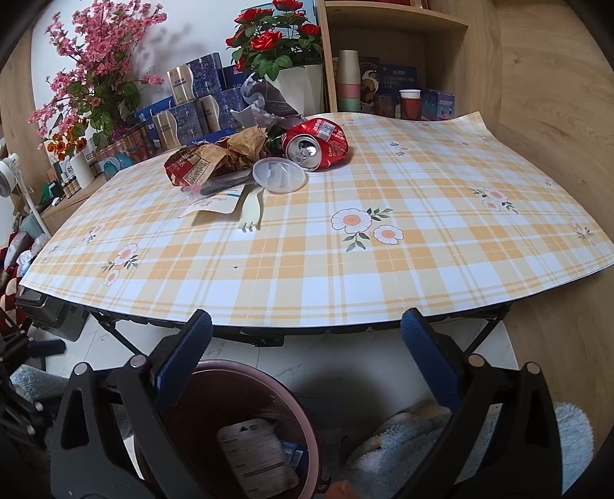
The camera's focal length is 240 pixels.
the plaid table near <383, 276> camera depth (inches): 6.6
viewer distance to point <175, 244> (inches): 9.0
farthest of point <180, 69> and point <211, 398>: point <180, 69>
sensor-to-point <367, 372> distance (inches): 21.5
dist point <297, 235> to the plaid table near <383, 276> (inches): 3.4
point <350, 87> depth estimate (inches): 21.3
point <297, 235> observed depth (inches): 8.4
